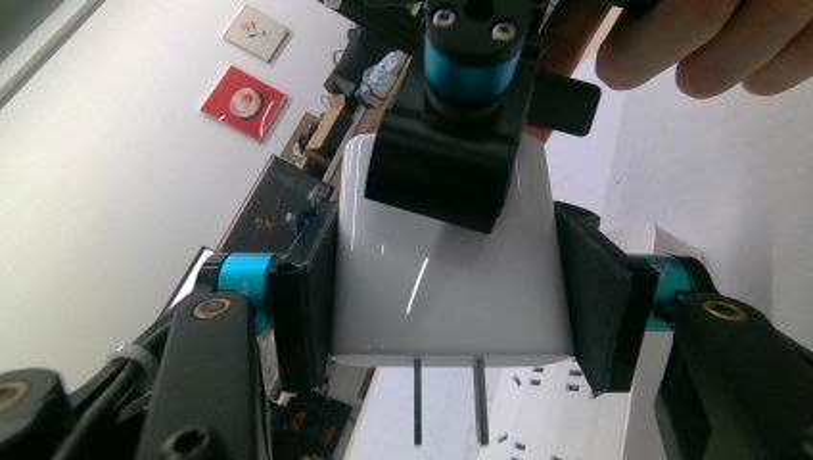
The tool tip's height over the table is 0.127 metres.
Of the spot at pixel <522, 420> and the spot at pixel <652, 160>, the spot at pixel <522, 420> is higher.
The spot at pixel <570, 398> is 0.032 metres above the table.
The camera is 0.166 metres above the table.
